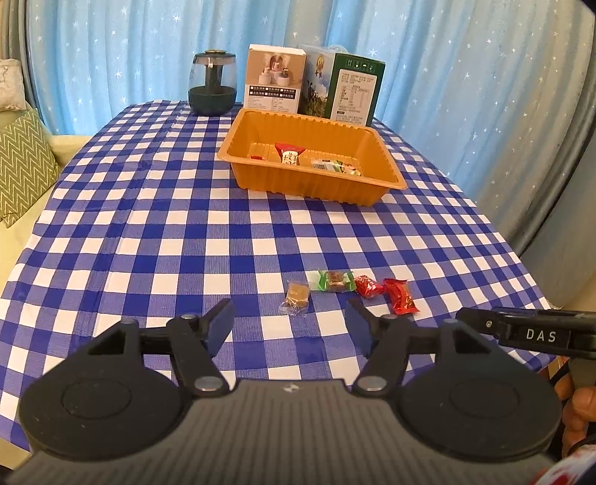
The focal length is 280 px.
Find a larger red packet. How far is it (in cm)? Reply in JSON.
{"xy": [400, 296], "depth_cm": 28.4}
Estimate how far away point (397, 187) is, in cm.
36.9
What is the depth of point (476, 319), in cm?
18.1
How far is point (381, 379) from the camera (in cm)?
6.0
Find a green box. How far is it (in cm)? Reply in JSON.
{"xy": [348, 91], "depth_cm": 54.2}
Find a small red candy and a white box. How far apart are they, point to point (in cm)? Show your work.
Small red candy: at (367, 286), depth ≈ 28.4 cm
White box: at (275, 78), depth ≈ 57.1 cm
Offset in the image plane ≈ 43.4 cm
Depth offset = 57.1 - 28.4 = 28.7 cm
Distance = sqrt(offset in the image plane^2 + depth offset^2) = sqrt(43.4^2 + 28.7^2) = 52.0 cm
